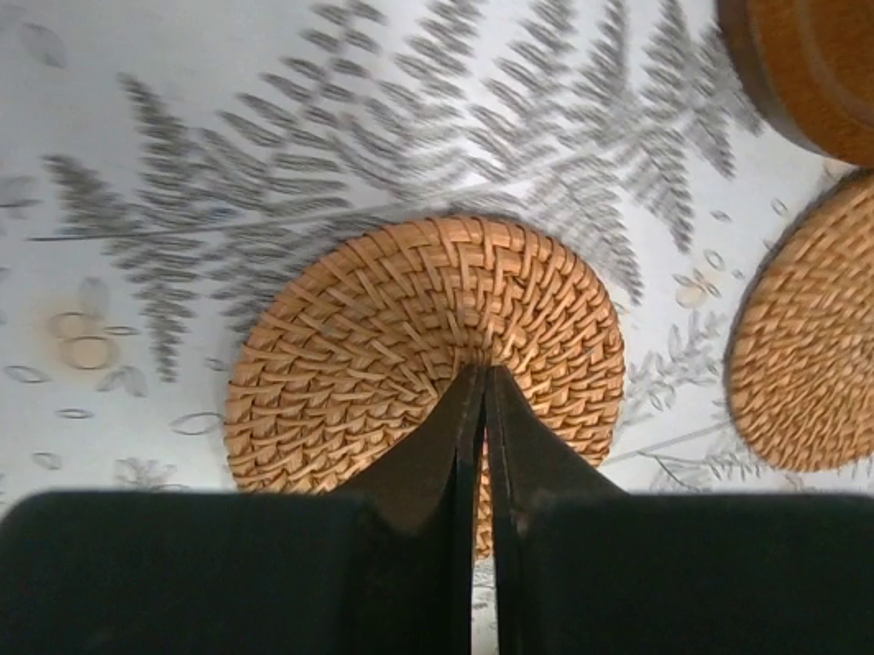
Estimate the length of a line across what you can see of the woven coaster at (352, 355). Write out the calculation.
Actual size: about 8.9 cm
Edge pixels: (236, 369), (619, 331)
Size in the image = sqrt((619 - 236)^2 + (369 - 331)^2) = 385 px
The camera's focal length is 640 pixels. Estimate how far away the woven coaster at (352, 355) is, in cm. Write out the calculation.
Depth = focal length * actual size / size in the image = 640 * 8.9 / 385 = 14.8 cm
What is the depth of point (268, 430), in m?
0.143
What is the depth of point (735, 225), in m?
0.163
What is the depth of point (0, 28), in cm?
10.0
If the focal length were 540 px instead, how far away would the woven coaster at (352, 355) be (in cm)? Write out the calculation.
Depth = focal length * actual size / size in the image = 540 * 8.9 / 385 = 12.5 cm
